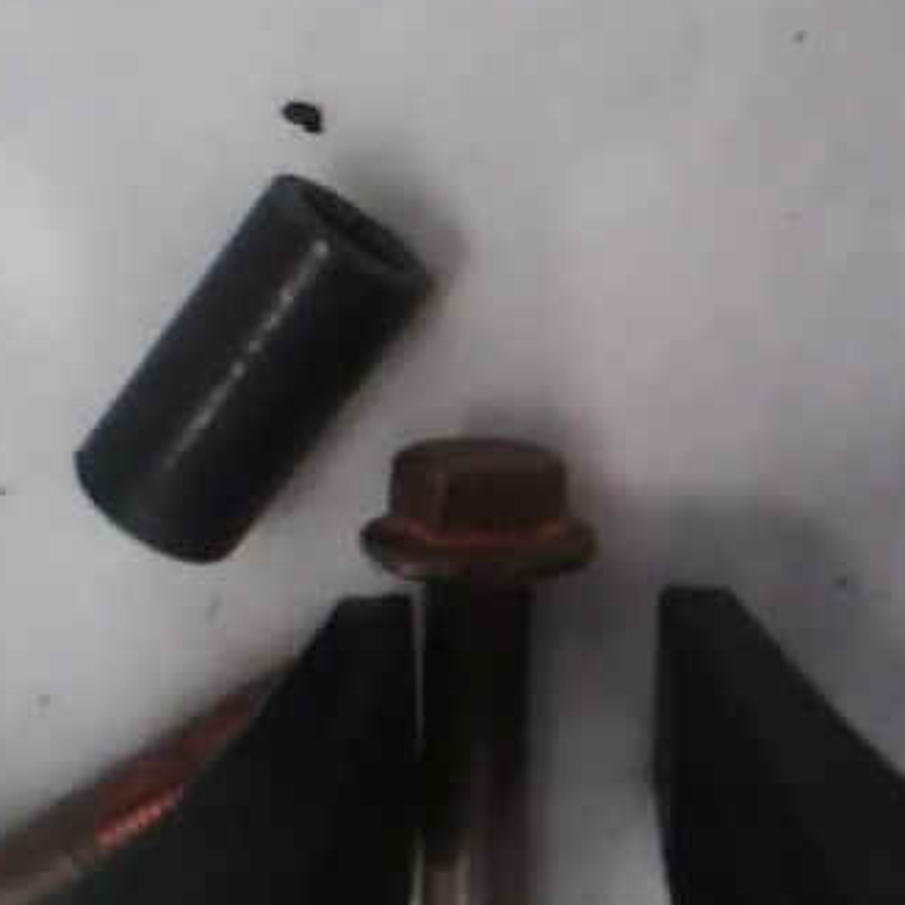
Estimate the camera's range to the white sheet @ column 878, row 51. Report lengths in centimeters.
It's 11.4 cm away.

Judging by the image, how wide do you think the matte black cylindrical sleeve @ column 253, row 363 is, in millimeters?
About 16 mm across.

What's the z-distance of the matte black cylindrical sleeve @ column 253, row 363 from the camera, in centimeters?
Close to 11.4 cm.

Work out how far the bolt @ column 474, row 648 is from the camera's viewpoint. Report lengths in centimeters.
I'd say 11.4 cm.

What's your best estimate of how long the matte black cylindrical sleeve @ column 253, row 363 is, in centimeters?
It's about 3.5 cm long.

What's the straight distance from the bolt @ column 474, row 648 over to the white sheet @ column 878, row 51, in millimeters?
My estimate is 60 mm.

